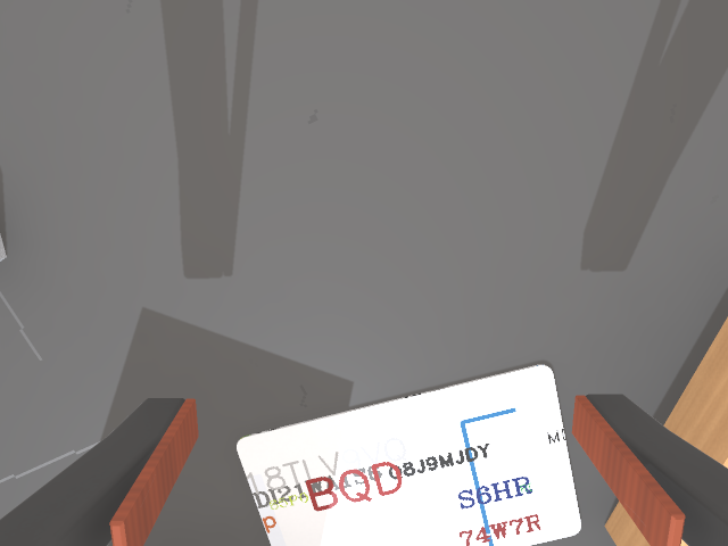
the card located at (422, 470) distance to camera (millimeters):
155
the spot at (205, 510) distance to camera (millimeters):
158
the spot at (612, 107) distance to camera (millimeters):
132
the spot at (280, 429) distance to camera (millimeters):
151
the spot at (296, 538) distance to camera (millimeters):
160
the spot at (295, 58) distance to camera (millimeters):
128
